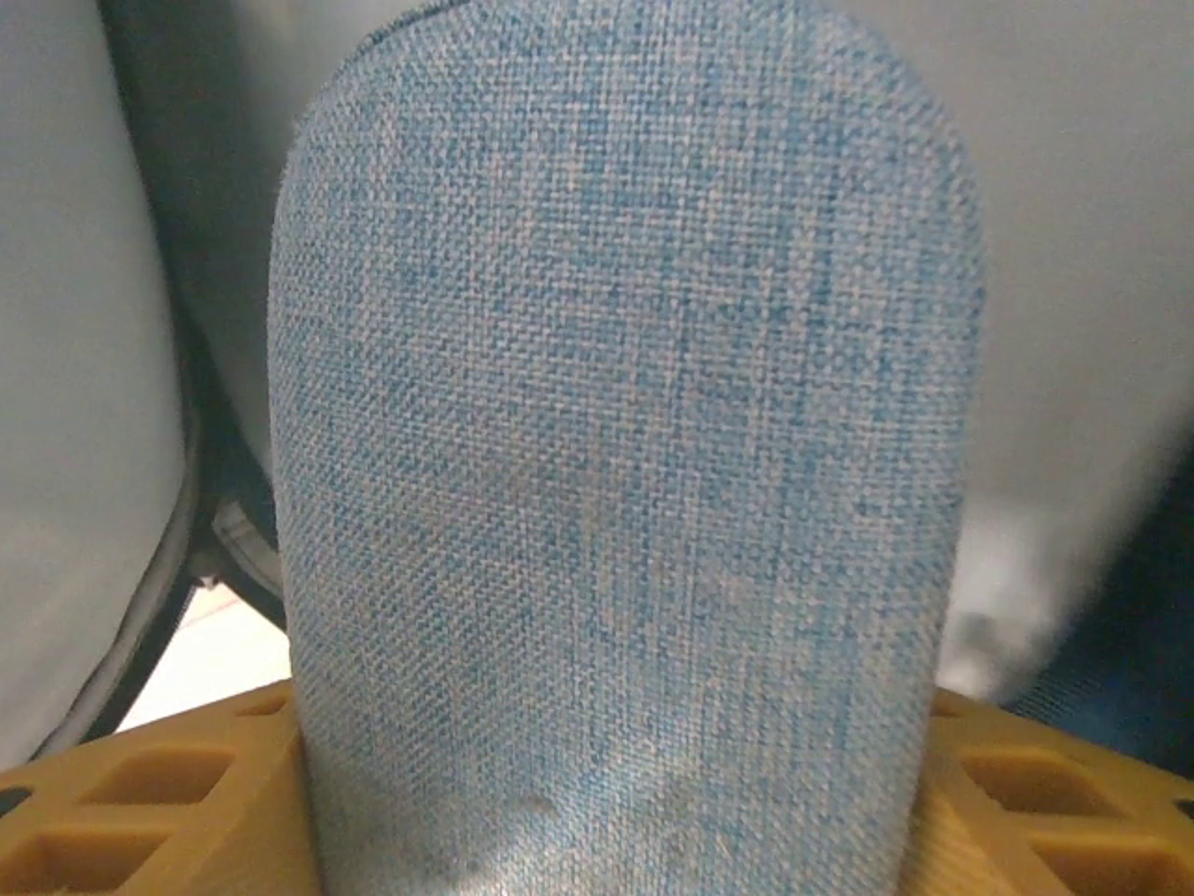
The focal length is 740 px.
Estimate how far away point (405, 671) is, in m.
0.069
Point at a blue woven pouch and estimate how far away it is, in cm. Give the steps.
Pixel: (625, 430)
Opposite edges: (273, 448), (959, 448)
Size in pixels = 959 − 273 = 686 px
Real size ≈ 6.1 cm
Depth = focal length × real size ÷ size in pixels = 740 × 6.1 ÷ 686 = 6.6 cm
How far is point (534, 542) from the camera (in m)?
0.064
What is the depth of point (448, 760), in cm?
7.0
